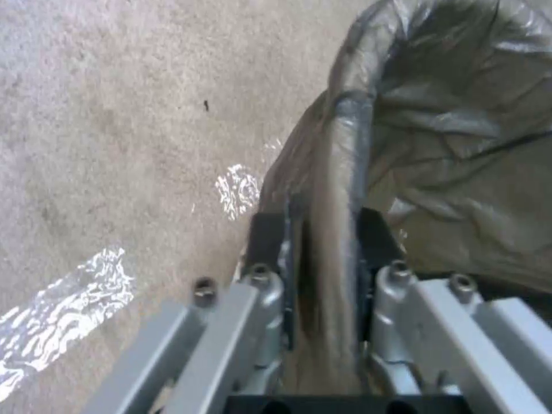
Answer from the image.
Please tell me the depth of the spot at pixel (458, 130) as seen from the camera. Measure in inches. No need to be exact. Number only.
8
Along the viewing direction, how far away is the spot at pixel (467, 143), in inches? No need to be exact. Number only.
8
